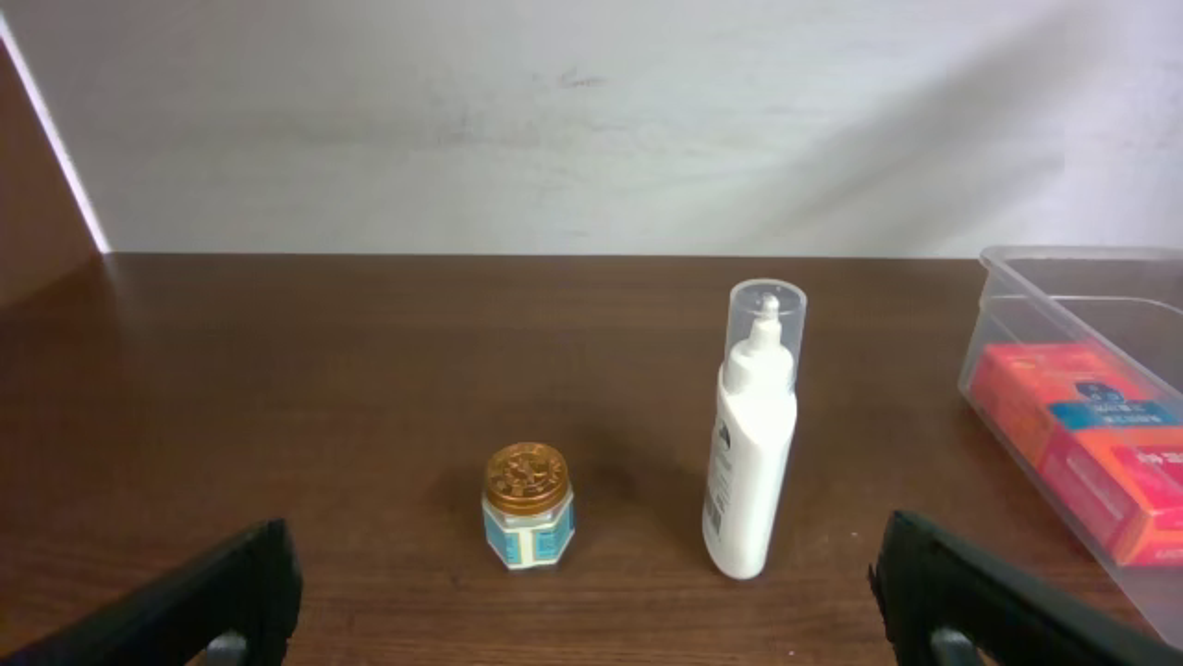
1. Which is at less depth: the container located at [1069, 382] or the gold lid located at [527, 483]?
gold lid
